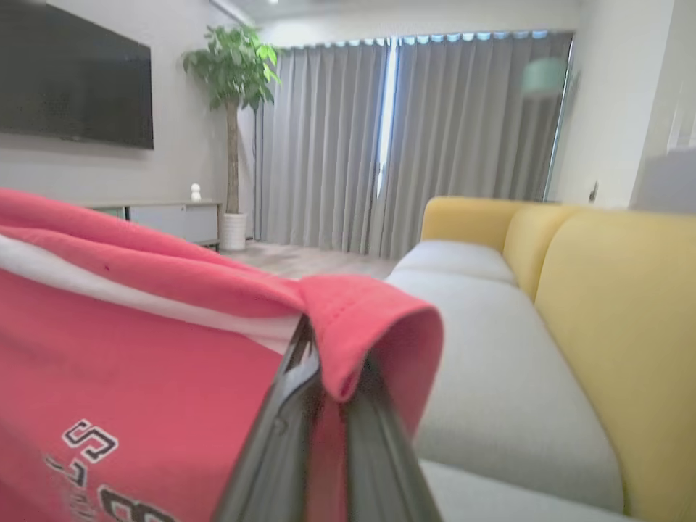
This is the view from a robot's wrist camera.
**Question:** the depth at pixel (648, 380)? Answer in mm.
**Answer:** 536mm.

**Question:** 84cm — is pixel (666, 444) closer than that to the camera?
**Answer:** Yep.

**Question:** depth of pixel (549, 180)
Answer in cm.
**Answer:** 316.3cm.

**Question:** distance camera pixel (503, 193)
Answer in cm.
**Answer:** 340.6cm.

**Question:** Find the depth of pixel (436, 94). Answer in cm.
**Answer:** 347.0cm.

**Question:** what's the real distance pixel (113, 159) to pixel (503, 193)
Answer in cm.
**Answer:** 321.8cm.

